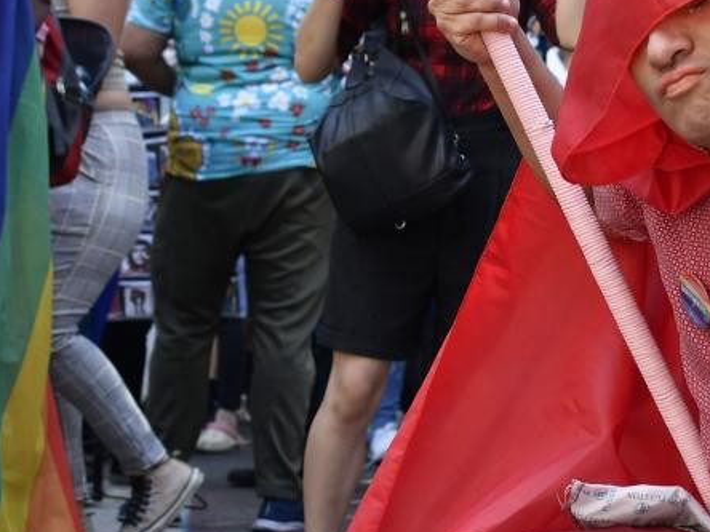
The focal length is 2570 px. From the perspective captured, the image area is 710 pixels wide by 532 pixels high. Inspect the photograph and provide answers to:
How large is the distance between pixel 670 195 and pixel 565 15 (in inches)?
94.6

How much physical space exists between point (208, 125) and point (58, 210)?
1.40 meters

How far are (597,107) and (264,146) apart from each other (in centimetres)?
531

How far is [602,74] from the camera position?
3378mm

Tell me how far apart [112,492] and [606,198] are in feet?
21.7

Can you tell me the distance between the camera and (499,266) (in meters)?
3.97

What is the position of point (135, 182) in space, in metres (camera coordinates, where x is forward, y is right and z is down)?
(7.52, -0.63, -0.24)

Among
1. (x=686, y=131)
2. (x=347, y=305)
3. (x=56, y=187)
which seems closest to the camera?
(x=686, y=131)

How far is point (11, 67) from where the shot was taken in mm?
6164

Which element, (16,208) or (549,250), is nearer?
(549,250)

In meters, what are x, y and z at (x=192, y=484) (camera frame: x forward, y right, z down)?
(7.42, -0.46, 0.62)

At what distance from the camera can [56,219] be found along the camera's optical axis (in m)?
7.35

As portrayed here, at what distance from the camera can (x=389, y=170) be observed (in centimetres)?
593

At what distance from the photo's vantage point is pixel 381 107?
19.6 ft

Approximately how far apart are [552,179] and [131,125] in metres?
3.91

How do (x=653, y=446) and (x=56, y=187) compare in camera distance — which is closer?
(x=653, y=446)

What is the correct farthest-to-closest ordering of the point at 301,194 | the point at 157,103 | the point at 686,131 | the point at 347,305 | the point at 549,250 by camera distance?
the point at 157,103 → the point at 301,194 → the point at 347,305 → the point at 549,250 → the point at 686,131

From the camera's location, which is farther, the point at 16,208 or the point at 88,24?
the point at 88,24

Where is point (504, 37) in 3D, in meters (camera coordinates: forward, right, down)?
(3.88, 0.23, -0.35)

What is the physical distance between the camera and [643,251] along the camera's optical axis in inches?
150

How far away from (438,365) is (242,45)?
4.99 meters

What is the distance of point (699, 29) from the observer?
329 centimetres

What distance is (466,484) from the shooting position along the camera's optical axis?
3.85 meters
